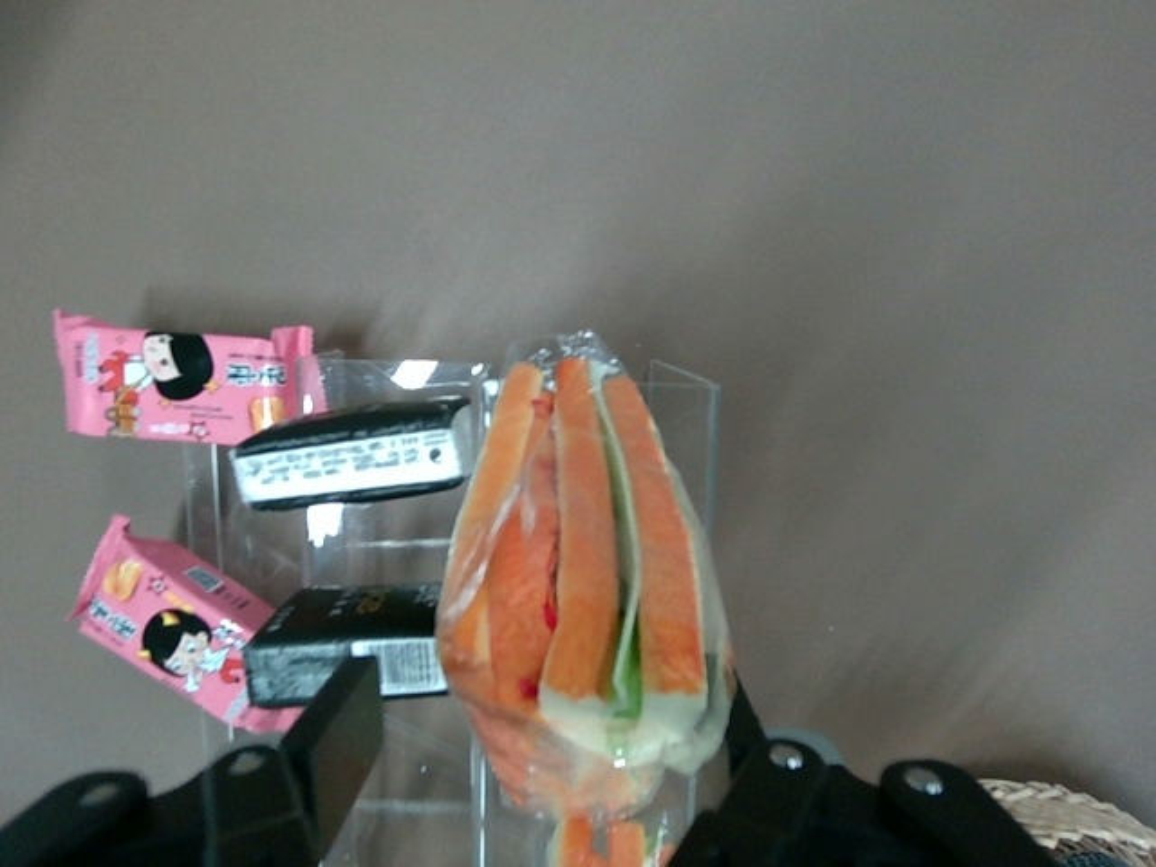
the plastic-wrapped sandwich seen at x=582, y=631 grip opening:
5.7 cm.
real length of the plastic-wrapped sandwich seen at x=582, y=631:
9.4 cm.
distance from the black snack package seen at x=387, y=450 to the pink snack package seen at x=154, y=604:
17.3 cm.
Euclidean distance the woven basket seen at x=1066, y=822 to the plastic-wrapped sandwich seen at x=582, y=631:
37.1 cm.
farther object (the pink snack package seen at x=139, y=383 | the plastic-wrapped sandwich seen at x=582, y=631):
The pink snack package.
